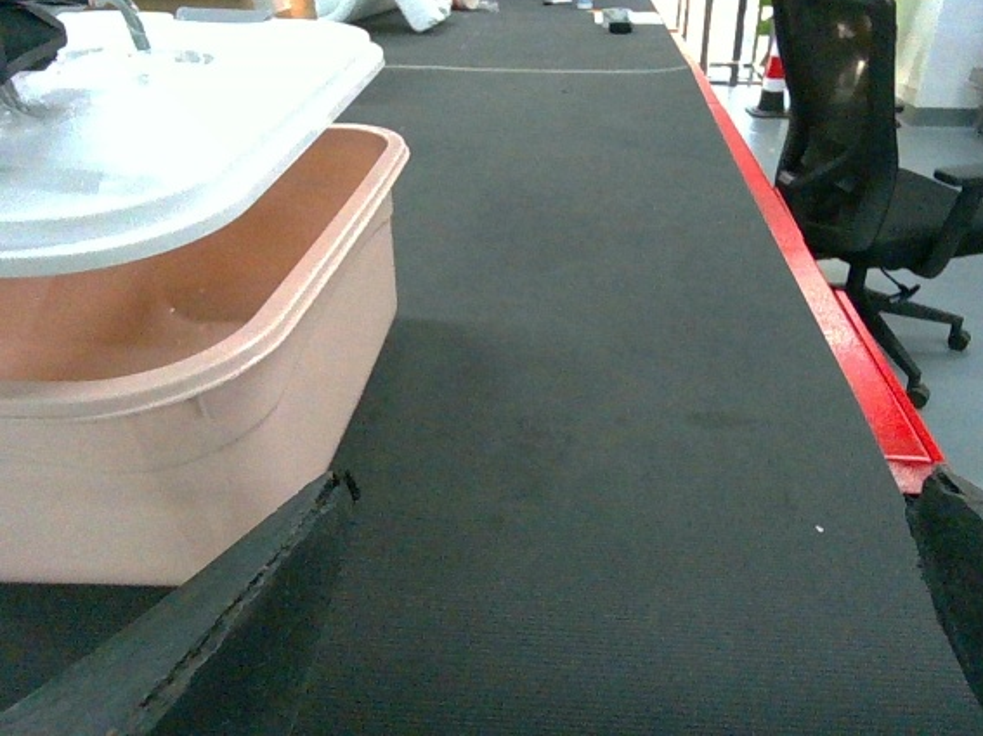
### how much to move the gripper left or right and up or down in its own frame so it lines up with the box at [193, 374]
14.2 centimetres to the left; 6.4 centimetres down

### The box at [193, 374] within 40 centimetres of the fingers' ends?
yes

